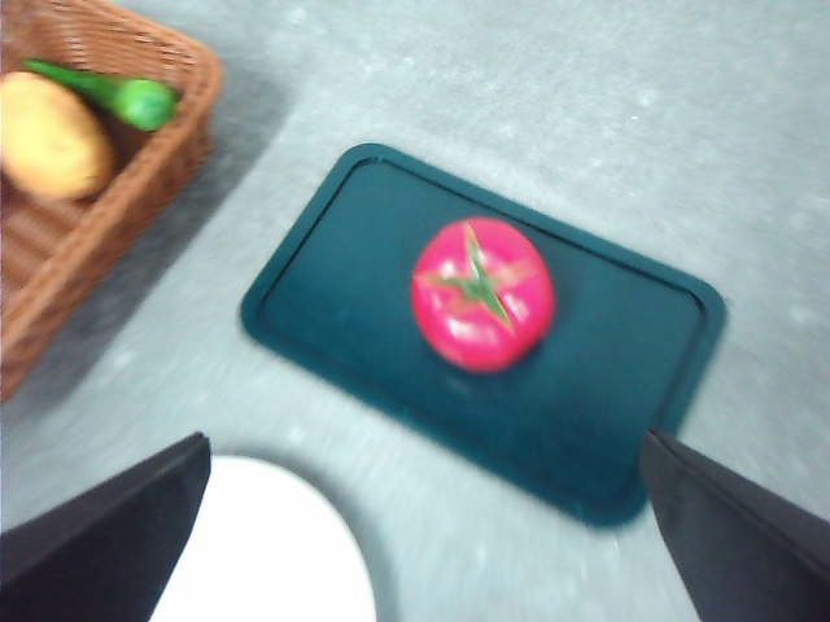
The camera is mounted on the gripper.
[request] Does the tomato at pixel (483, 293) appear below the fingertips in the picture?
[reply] No.
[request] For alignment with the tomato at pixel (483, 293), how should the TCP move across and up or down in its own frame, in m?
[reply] Go 0.028 m right and 0.026 m down.
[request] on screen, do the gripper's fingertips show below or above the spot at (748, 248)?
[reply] In the image, the gripper's fingertips are below the spot at (748, 248).
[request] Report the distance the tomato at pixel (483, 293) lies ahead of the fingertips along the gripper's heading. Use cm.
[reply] Roughly 17.0 cm ahead of the tips.
